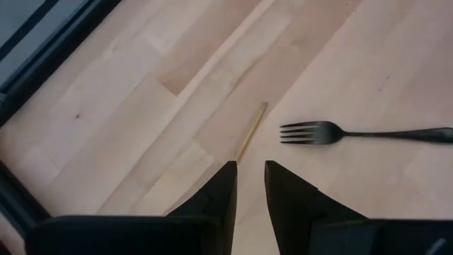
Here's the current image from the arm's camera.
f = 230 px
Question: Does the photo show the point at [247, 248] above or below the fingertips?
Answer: below

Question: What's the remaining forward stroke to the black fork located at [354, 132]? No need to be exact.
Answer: 13 cm

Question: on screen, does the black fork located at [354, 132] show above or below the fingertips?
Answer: above

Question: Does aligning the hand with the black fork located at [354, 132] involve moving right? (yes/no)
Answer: yes

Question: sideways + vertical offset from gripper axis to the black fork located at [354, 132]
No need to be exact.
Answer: right by 12 cm, then down by 3 cm

